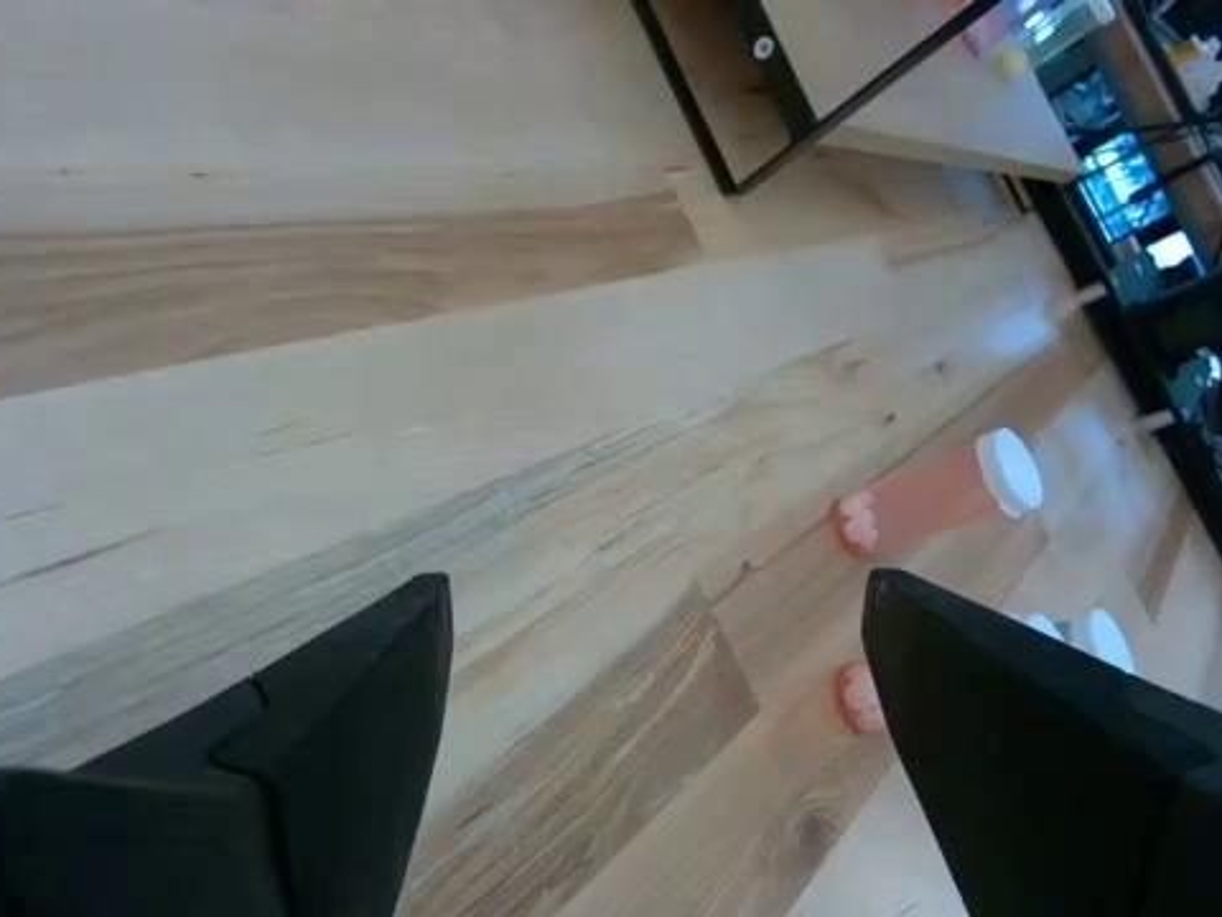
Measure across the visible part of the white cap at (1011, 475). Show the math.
Actual size ≈ 2.6 cm
Opposite edges: (991, 434), (1028, 509)
Size in pixels = √((1028 − 991)² + (509 − 434)²) = 84 px
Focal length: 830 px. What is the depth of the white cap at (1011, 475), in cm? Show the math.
Distance = focal length × actual size / size in pixels = 830 × 2.6 / 84 = 25.7 cm
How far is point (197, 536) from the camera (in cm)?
15.2
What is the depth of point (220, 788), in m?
0.056
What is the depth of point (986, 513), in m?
0.257
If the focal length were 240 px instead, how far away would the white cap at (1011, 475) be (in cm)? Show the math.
Distance = focal length × actual size / size in pixels = 240 × 2.6 / 84 = 7.4 cm
